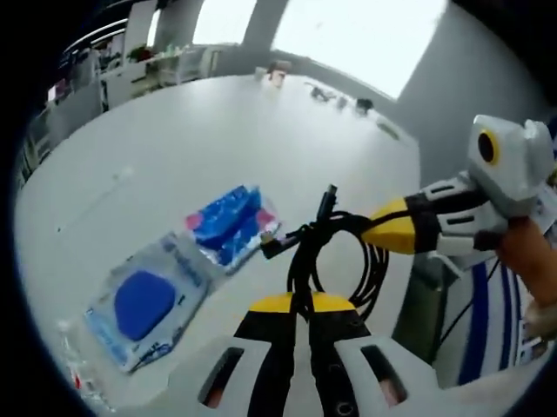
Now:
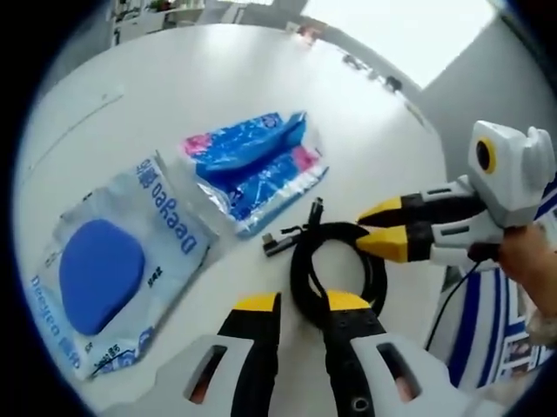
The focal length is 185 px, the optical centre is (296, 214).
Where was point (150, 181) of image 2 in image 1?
[171, 248]
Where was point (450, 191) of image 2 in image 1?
moved
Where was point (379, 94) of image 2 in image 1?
[348, 122]
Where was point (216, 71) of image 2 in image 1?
[197, 148]
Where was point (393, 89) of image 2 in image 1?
[365, 109]
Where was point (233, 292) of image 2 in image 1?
[226, 306]
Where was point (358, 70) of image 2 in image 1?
[326, 102]
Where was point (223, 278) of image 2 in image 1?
[219, 298]
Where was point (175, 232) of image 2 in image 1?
[190, 275]
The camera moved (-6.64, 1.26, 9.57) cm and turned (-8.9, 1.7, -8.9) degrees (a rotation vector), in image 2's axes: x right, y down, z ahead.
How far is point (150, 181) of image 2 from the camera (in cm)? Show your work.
Same point in image 1: (171, 248)
Lens distortion: too large to triangulate
Depth ~ 10.8 cm
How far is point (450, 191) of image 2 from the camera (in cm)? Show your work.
Same point in image 1: it moved, so can't triangulate
Depth ~ 12.9 cm
